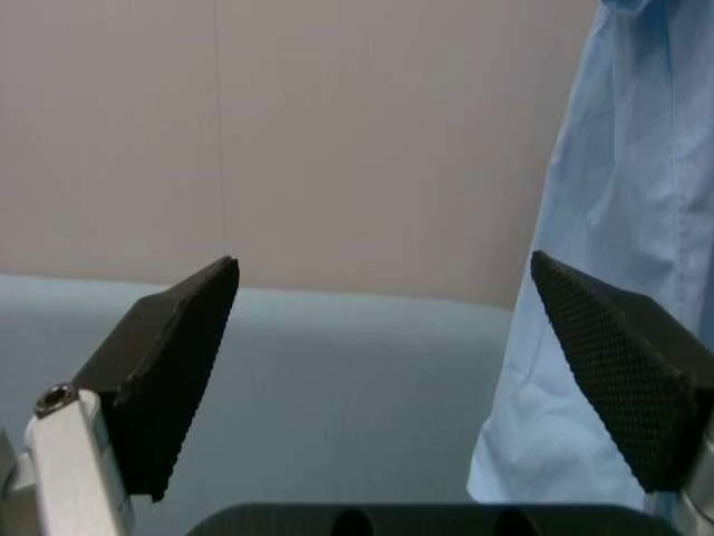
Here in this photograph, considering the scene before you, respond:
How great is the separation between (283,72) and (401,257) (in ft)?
1.162

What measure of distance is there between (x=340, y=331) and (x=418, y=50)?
0.405 meters

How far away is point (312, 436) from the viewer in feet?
2.125

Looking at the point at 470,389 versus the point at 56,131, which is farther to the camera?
the point at 56,131

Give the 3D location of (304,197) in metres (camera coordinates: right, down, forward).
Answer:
(-0.099, -0.110, 0.728)

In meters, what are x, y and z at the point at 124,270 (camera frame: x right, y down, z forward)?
(-0.523, 0.002, 0.823)

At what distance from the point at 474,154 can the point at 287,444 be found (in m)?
0.523

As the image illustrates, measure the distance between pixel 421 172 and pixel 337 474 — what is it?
43.8cm

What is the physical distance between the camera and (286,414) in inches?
25.91

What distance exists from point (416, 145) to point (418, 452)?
408 mm

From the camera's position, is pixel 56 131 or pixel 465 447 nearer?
pixel 465 447

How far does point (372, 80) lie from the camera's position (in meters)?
0.676

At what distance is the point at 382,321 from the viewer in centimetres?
64.1

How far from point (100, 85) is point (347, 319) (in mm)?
661

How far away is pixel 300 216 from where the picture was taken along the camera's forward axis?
735mm

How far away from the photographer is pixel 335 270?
0.737m

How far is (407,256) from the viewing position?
0.704 m

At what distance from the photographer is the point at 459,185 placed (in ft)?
2.193

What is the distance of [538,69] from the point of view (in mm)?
622

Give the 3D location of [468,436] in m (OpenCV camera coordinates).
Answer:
(0.184, 0.199, 0.577)
